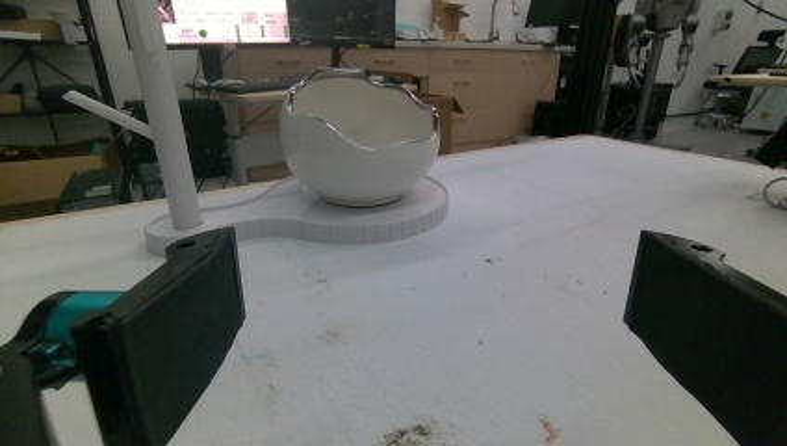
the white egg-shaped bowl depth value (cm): 38.2
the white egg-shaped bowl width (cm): 12.5
